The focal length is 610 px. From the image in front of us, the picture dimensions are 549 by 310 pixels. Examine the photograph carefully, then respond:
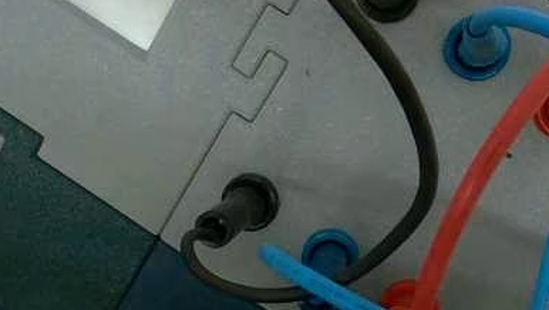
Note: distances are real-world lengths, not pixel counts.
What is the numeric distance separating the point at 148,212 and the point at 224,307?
3.1 cm

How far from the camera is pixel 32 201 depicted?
0.159 metres

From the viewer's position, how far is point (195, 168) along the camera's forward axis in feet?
0.490

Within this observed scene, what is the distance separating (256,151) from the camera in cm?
14.6

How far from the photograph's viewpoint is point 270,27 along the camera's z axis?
5.60 inches

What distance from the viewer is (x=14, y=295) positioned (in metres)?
0.163

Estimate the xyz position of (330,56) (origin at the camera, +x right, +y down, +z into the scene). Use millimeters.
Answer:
(13, -22, 140)

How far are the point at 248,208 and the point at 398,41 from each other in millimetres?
50

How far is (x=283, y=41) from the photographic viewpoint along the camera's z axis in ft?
0.466

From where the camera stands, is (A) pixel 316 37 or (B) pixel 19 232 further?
(B) pixel 19 232

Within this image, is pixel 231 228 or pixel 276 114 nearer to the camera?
pixel 231 228

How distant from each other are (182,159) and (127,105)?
1.9 centimetres

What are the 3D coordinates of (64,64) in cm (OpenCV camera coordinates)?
(-5.1, -2.2, 15.3)

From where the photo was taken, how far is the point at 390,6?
131 millimetres

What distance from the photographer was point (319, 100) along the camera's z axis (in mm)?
142

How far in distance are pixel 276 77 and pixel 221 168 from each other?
0.084 feet

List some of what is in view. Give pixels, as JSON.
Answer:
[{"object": "wires", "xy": [427, 165]}]

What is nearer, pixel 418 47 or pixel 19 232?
pixel 418 47
